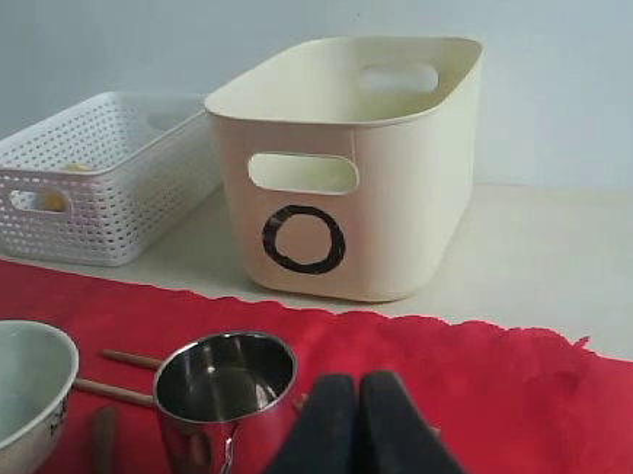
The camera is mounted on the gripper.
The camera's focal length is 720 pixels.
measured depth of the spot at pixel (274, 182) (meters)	0.571
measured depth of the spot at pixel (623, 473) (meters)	0.351
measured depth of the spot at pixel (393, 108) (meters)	0.691
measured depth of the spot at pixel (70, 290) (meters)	0.582
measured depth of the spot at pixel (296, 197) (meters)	0.516
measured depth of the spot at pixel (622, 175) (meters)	0.663
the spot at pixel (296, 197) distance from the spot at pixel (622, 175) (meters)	0.336
